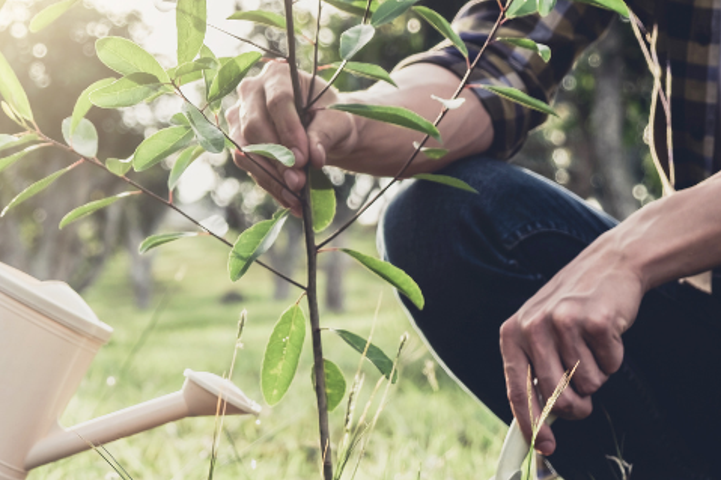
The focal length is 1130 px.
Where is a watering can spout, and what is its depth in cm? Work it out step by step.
Location: (143, 417)
Edges: (26, 459), (237, 387)
Span in the image = √((237 - 26)² + (459 - 387)²) = 223 px
True span ≈ 18.3 cm
Distance = focal length · true span / span in the image = 1130 · 18.3 / 223 = 92.7 cm
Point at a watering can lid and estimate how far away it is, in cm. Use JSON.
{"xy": [35, 294], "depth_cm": 89.6}
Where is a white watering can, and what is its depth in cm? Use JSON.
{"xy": [18, 375], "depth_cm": 91.9}
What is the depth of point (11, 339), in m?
0.911
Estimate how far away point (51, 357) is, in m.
0.920
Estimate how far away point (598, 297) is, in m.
0.825
